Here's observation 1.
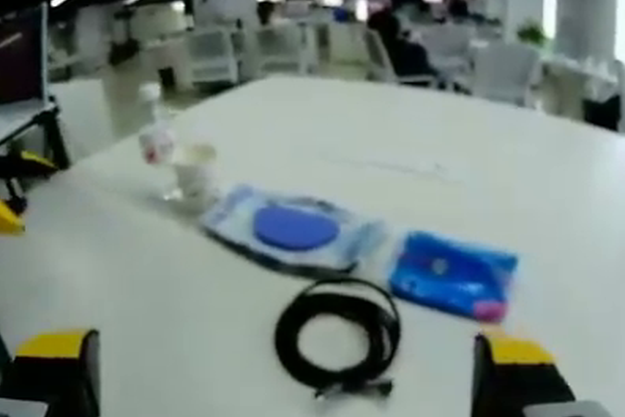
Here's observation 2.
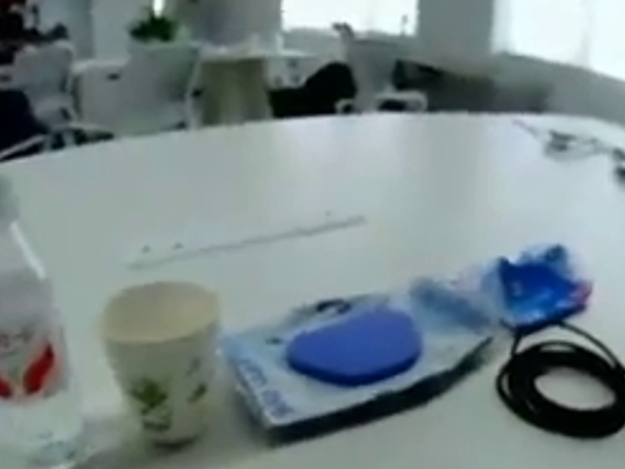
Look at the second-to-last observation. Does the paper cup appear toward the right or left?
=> Left.
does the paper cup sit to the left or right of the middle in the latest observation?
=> Left.
